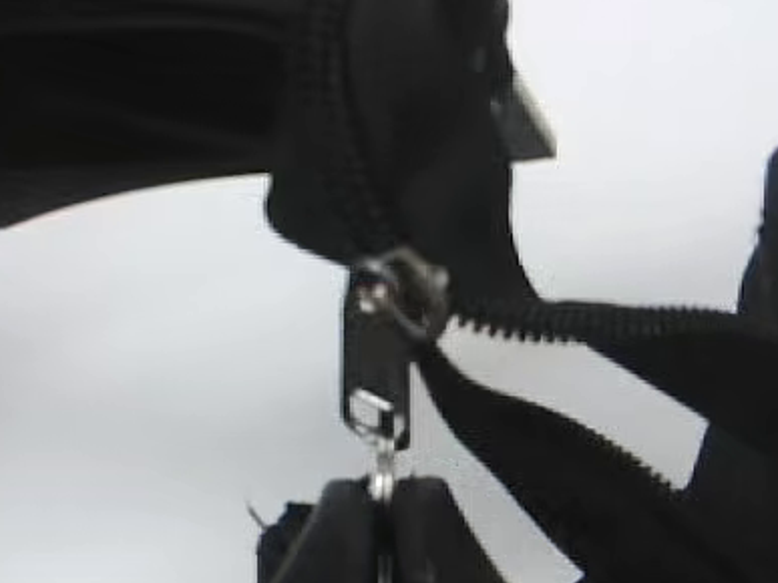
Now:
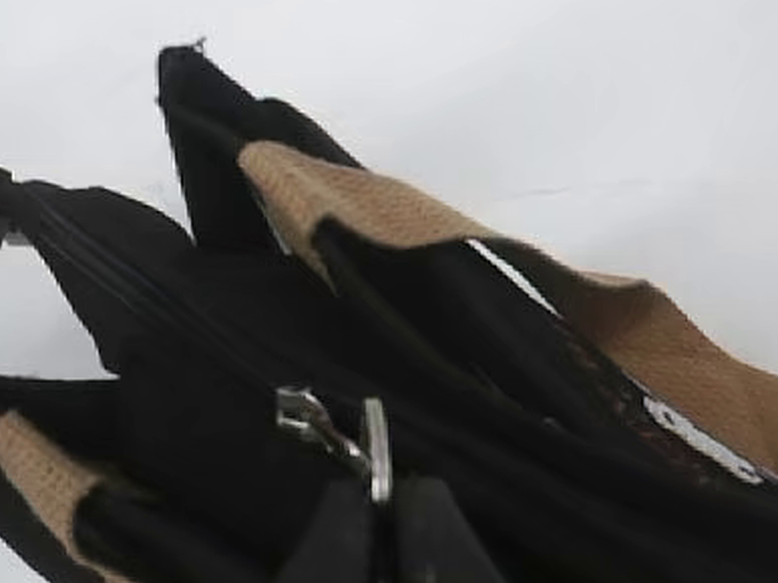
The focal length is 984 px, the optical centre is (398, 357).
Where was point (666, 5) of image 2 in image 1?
out of view
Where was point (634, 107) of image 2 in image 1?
out of view
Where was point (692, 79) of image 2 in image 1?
out of view
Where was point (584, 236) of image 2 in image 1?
out of view
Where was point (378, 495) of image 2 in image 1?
on the gripper
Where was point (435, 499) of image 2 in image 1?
on the gripper
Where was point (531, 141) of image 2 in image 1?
out of view
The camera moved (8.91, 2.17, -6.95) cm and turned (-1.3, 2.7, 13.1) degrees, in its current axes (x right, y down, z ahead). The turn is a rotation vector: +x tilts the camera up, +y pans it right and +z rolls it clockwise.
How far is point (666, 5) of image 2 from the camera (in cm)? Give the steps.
Match in image 1: out of view, so can't triangulate
Estimated depth ~ 39.1 cm
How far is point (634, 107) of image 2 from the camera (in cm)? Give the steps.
Match in image 1: out of view, so can't triangulate
Estimated depth ~ 37.6 cm
